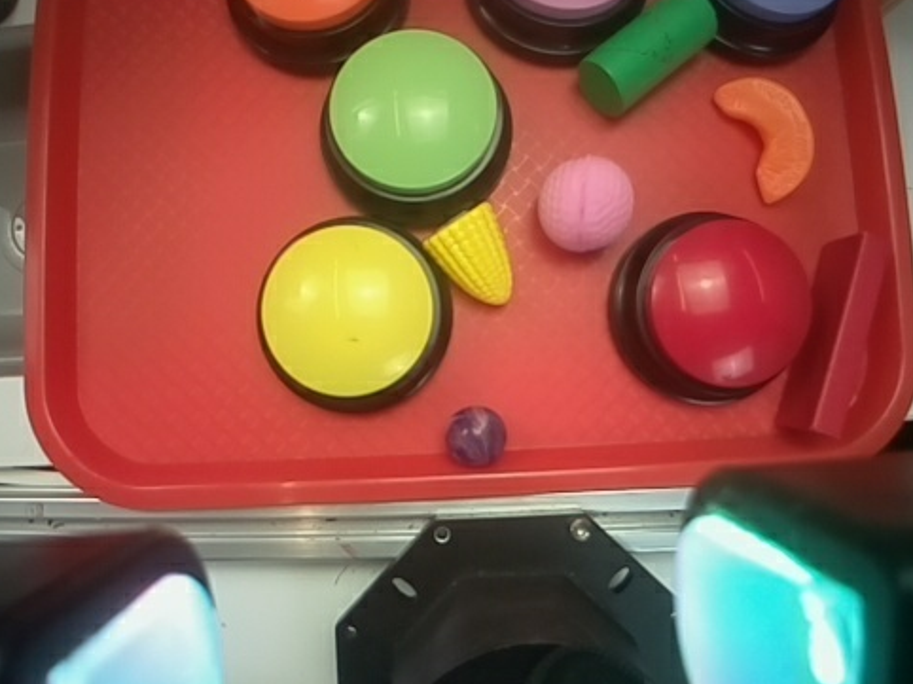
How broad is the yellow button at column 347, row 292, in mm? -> Just about 73 millimetres.
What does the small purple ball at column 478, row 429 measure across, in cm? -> Probably around 2.5 centimetres.
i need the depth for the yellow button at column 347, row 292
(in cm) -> 25.2 centimetres, roughly.
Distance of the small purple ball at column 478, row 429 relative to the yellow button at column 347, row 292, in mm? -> Somewhere around 79 millimetres.
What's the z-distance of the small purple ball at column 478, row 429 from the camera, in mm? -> Depth: 266 millimetres.
